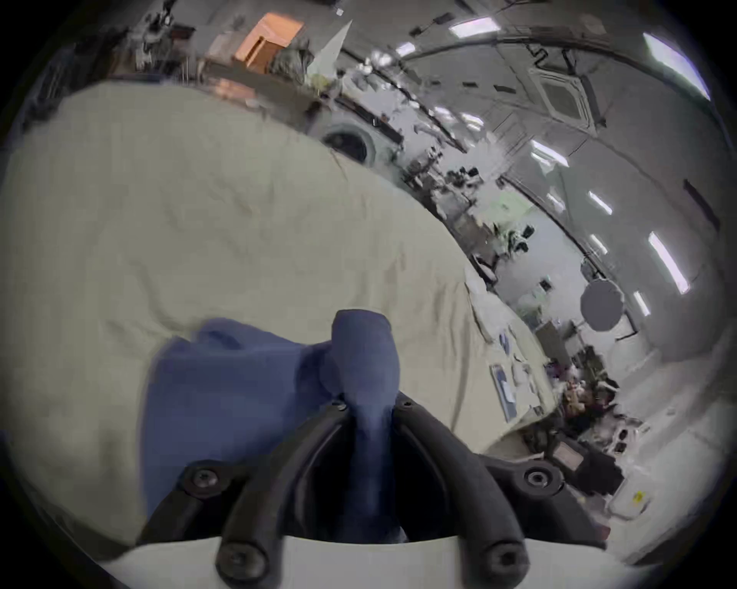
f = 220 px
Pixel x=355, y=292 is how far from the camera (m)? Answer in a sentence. The range from the camera to pixel x=355, y=292 is 0.291 m.
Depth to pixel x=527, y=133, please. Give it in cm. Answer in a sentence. The distance between the lens and pixel x=527, y=133 is 438.4 cm.
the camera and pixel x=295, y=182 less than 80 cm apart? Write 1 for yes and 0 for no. 1
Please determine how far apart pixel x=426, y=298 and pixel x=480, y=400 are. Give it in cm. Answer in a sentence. Measured point to point, pixel x=426, y=298 and pixel x=480, y=400 are 22.6 cm apart.
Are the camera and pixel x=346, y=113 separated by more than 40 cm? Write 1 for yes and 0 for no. 1
